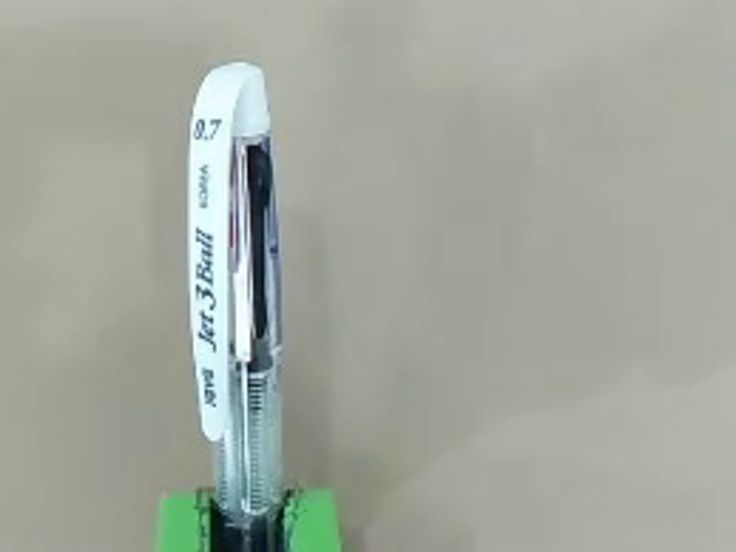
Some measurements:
### Can you tell how far the point at x=416, y=479 is from the camera?
[a] 25.9 centimetres
[b] 12.2 centimetres
[c] 17.8 centimetres
[d] 8.4 centimetres
c

### Estimate the distance that separates the point at x=598, y=536 and the point at x=254, y=180.
[a] 10.5 centimetres
[b] 17.0 centimetres
a

### What is the depth value of the point at x=237, y=240?
[a] 6.6 centimetres
[b] 3.6 centimetres
[c] 12.2 centimetres
[d] 1.9 centimetres
c

### Does the point at x=461, y=399 sit beyond the 28 centimetres mark from the camera?
[a] Yes
[b] No
b

### distance camera the point at x=399, y=214
[a] 16.7 centimetres
[b] 10.3 centimetres
[c] 43.7 centimetres
[d] 27.0 centimetres
a

### ok so the point at x=254, y=180 and the point at x=598, y=536, which one is further away from the camera in this shot
[a] the point at x=598, y=536
[b] the point at x=254, y=180
a

